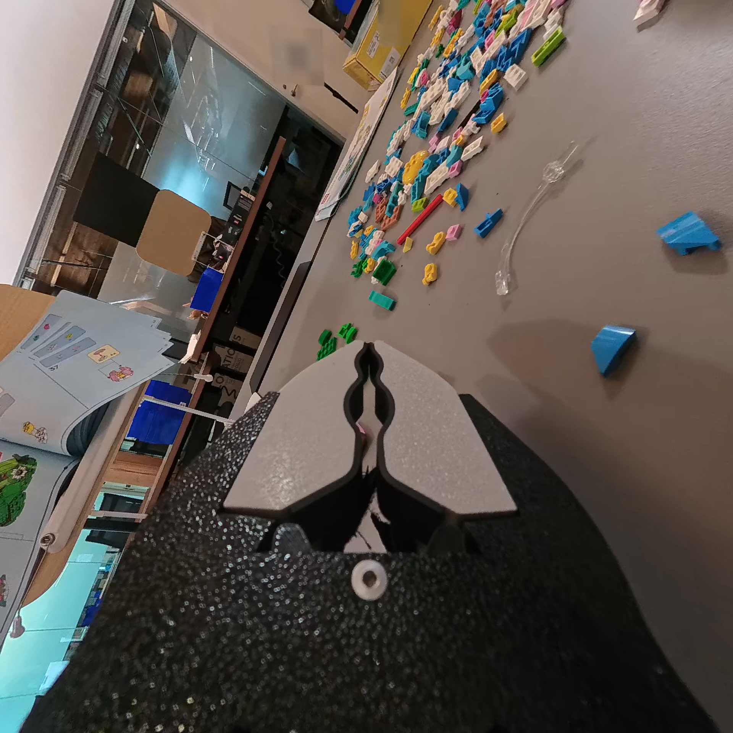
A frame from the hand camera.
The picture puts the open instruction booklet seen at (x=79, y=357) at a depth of 37.2 cm.
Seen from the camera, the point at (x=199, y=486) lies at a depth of 6.8 cm.
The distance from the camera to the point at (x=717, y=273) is 8.2 cm.
